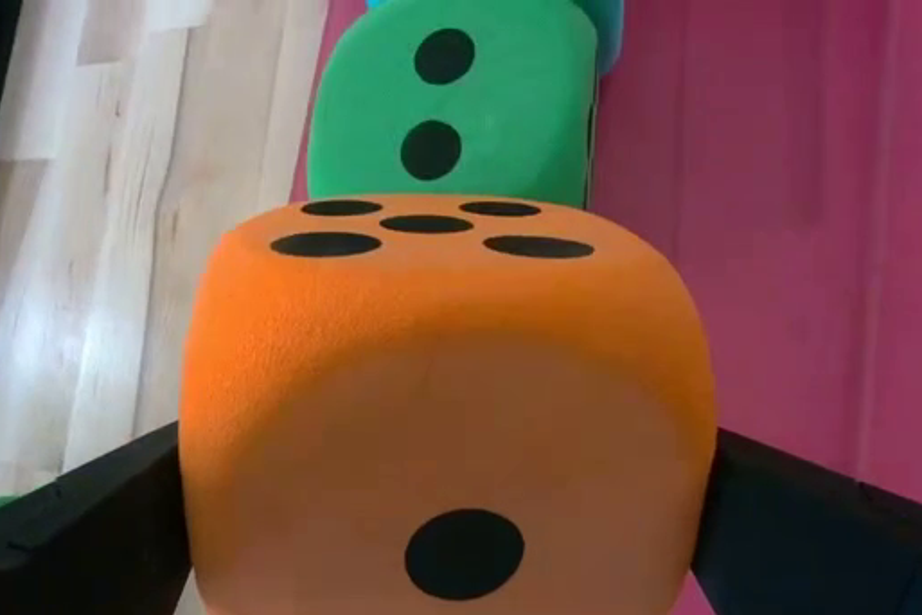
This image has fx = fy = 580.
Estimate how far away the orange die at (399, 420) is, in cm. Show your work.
Physical size ~ 7.1 cm
Endpoints: (182, 420), (714, 420)
Apparent size = 714 - 182 = 532 px
Distance = focal length * physical size / apparent size = 580 * 7.1 / 532 = 7.7 cm
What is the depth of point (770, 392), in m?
0.19
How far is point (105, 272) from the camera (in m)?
0.29
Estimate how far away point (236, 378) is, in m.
0.07
